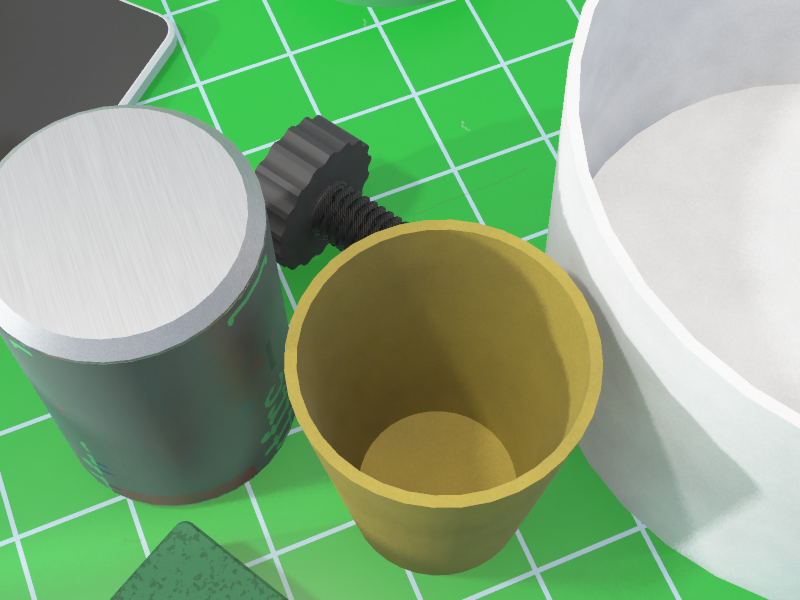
Prompt: Which is nearer to us in this shot, the can @ x=146, y=300 or the cup @ x=442, y=386?
Response: can

Prompt: Which is nearer to us in this shot, the spot at pixel x=249, y=101 or the spot at pixel x=559, y=407?
Response: spot at pixel x=559, y=407

Prompt: Which is nearer to us in this shot, the spot at pixel x=452, y=434 or the spot at pixel x=2, y=321?
Response: spot at pixel x=2, y=321

Prompt: Which is nearer to us in this shot, the spot at pixel x=326, y=360 or the spot at pixel x=327, y=251?
Response: spot at pixel x=326, y=360

Prompt: Could you work out the distance between the can @ x=146, y=300 and the spot at pixel x=249, y=101? Answer in centimeters. Round it.
Response: 18

